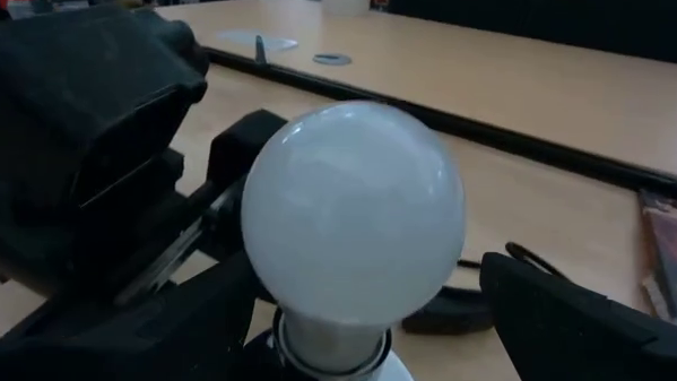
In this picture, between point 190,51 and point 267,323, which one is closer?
point 190,51

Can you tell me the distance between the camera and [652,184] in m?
0.371

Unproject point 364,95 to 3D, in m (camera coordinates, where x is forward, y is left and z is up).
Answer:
(0.516, -0.036, 0.133)

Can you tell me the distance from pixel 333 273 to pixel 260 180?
0.088 ft

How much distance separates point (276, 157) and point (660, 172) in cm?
46.0

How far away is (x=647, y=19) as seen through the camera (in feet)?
2.794

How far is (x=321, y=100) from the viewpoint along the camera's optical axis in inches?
20.64

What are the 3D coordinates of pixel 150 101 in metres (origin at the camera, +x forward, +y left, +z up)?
(0.101, 0.052, 0.025)

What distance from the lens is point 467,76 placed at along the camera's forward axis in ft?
2.120

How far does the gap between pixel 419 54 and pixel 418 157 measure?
723mm

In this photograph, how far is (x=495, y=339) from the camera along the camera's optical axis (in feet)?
0.730

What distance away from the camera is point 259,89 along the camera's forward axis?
543 mm

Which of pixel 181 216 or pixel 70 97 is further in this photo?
pixel 181 216

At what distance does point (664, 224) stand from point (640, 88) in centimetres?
49.9

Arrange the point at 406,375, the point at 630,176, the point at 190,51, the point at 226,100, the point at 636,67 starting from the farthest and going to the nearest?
1. the point at 636,67
2. the point at 226,100
3. the point at 630,176
4. the point at 406,375
5. the point at 190,51

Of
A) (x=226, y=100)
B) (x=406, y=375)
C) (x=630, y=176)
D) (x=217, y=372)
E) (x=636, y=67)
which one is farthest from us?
(x=636, y=67)

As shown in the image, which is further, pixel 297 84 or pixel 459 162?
pixel 297 84

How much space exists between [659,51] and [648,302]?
2.966 feet

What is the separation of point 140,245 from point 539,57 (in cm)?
89.3

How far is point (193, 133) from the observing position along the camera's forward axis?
1.365ft

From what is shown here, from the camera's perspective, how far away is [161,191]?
14.7 centimetres

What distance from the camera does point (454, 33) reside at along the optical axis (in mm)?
940

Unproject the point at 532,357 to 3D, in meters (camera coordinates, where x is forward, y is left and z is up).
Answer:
(0.082, -0.044, -0.038)
